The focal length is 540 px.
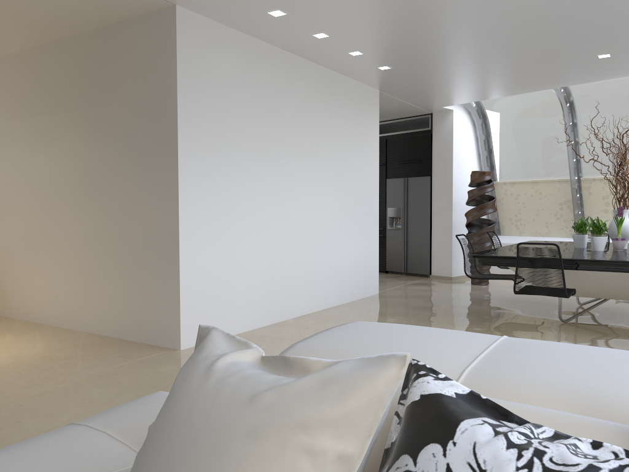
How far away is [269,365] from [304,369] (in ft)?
0.36

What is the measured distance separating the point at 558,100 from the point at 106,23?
6930 millimetres

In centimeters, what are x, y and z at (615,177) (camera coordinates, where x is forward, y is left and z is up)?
(591, -327, 63)

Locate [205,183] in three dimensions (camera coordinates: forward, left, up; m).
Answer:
(4.86, 0.97, 0.47)

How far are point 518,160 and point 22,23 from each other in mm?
7822

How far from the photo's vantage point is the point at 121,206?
500 centimetres

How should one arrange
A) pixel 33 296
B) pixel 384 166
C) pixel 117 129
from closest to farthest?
pixel 117 129 < pixel 33 296 < pixel 384 166

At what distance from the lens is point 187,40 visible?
4637mm

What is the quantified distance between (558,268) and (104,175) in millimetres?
4269

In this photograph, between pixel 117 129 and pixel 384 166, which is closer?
pixel 117 129

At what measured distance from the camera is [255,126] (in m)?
5.43

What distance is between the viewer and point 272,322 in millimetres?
5735

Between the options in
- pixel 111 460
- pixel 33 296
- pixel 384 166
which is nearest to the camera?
pixel 111 460

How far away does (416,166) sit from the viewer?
32.2 feet

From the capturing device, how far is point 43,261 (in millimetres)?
5715

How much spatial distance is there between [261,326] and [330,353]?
14.3ft

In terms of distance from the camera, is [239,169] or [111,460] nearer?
[111,460]

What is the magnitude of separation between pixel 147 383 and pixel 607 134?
7.83 m

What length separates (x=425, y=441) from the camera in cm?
76

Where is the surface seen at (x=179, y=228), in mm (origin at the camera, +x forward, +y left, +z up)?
(4614, 1142, 65)

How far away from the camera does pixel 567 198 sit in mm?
9131

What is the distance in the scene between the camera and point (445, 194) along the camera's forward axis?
9.39m

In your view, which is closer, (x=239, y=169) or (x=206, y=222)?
(x=206, y=222)
